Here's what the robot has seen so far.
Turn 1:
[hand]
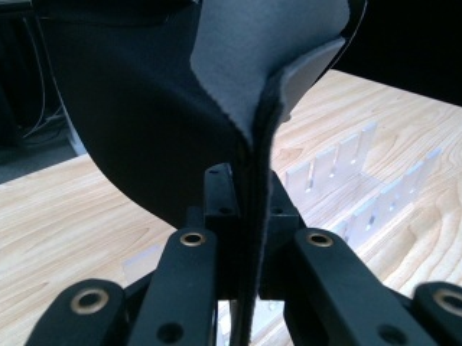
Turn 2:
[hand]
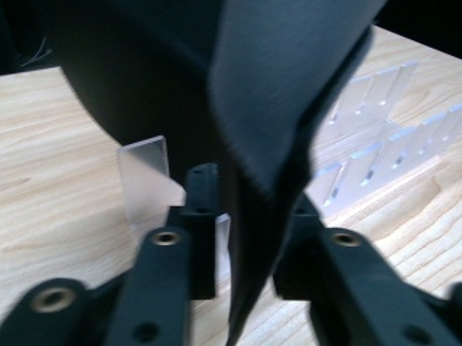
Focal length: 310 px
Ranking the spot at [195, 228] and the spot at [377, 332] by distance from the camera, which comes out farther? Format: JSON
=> {"value": "spot at [195, 228]"}
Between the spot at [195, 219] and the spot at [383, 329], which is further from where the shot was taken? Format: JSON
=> {"value": "spot at [195, 219]"}
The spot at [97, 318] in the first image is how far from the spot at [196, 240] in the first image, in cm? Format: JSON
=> {"value_cm": 2.9}
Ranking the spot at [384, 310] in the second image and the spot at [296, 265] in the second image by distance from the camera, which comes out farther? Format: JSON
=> {"value": "spot at [296, 265] in the second image"}
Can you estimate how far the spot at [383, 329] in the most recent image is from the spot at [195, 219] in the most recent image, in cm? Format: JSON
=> {"value_cm": 4.7}
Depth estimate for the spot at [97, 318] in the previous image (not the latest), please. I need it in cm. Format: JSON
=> {"value_cm": 5.3}
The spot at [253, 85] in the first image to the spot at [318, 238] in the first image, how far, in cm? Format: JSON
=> {"value_cm": 4.0}
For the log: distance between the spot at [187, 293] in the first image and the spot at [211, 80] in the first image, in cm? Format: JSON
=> {"value_cm": 4.3}
